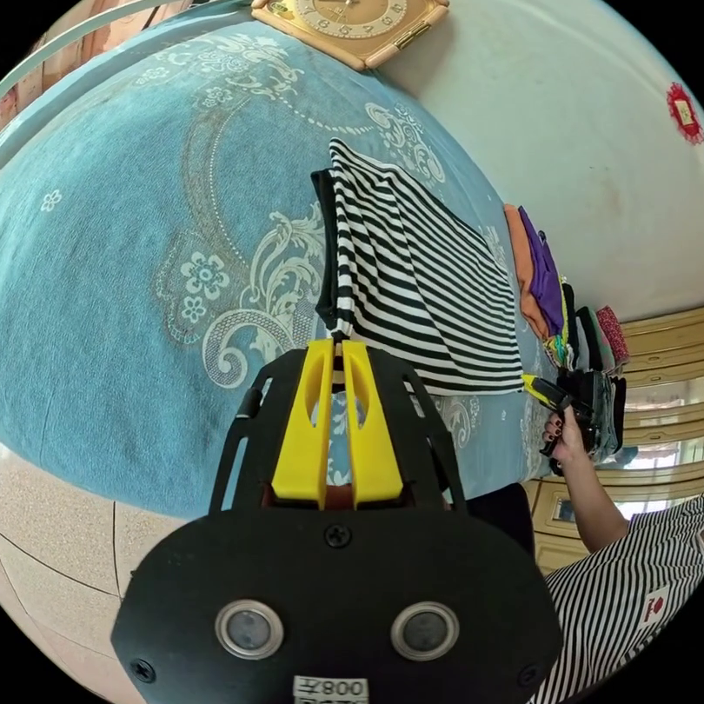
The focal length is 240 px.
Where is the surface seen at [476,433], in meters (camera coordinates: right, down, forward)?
(0.297, 0.190, 0.518)

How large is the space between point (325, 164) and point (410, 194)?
19.2 cm

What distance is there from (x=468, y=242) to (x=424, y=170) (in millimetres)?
227

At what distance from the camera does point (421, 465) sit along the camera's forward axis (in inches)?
2.71

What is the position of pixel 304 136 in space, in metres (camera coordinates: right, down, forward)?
(-0.074, -0.365, 0.312)

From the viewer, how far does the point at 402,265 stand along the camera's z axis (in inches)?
14.81

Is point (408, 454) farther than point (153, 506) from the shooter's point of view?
No

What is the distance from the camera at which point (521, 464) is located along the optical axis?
29.33 inches

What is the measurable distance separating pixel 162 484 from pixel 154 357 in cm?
12.3

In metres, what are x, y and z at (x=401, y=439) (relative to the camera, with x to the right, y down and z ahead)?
(0.016, 0.029, 0.077)

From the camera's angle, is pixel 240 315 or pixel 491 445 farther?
pixel 491 445

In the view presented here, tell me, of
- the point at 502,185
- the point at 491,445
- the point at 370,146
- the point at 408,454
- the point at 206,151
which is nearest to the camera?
the point at 408,454

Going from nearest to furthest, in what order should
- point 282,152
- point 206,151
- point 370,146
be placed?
point 206,151 → point 282,152 → point 370,146

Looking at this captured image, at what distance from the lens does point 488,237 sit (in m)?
0.73

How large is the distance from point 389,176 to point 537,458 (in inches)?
50.25

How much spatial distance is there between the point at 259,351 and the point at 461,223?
1.980ft

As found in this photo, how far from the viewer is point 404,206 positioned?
0.42 meters

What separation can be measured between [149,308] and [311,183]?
0.28 metres

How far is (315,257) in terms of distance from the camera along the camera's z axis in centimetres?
30.0

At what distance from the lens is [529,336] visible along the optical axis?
2.933 feet

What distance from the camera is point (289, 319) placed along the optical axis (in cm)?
27.0

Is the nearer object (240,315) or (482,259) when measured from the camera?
(240,315)

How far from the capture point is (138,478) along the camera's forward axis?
154mm
